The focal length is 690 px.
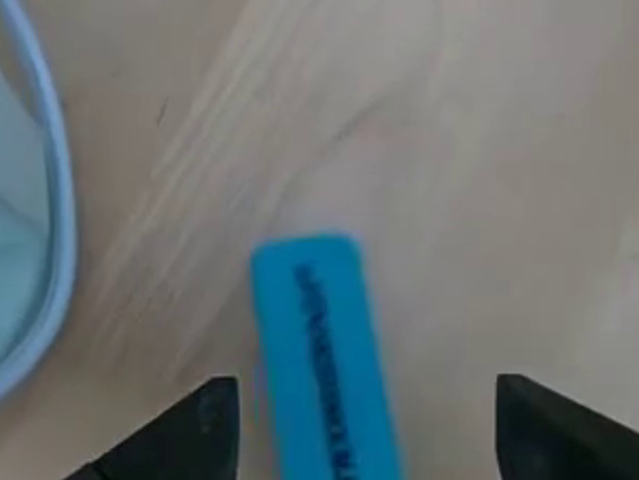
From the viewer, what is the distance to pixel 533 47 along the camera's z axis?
5.93 inches

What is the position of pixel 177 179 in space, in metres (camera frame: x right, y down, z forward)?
(-0.029, -0.012, 0.140)

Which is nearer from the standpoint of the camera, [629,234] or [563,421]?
[563,421]

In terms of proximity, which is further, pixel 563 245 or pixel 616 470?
pixel 563 245

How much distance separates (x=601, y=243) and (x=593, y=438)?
70mm

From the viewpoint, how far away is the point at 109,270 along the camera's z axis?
0.13 metres

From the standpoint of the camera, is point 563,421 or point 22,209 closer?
point 563,421

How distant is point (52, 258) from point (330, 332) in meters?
0.06

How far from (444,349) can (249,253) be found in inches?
1.68

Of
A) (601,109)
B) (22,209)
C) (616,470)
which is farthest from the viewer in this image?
(601,109)

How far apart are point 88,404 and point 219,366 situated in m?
0.03

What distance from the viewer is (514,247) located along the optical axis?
0.14 meters

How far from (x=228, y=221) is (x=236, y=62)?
0.114 feet

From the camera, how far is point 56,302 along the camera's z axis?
0.13 m

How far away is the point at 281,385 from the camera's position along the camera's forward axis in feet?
0.39

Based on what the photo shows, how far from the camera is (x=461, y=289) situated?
5.39 inches

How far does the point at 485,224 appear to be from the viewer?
0.14 meters

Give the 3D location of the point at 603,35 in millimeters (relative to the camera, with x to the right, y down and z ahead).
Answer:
(61, -44, 152)

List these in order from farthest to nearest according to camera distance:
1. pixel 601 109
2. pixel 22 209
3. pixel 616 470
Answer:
pixel 601 109 → pixel 22 209 → pixel 616 470

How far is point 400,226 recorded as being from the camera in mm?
139

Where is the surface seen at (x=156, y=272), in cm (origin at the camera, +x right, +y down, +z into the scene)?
(-3.2, 0.7, 13.4)

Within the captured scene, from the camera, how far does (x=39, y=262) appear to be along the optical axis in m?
0.13

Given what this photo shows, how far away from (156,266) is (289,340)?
1.28 inches
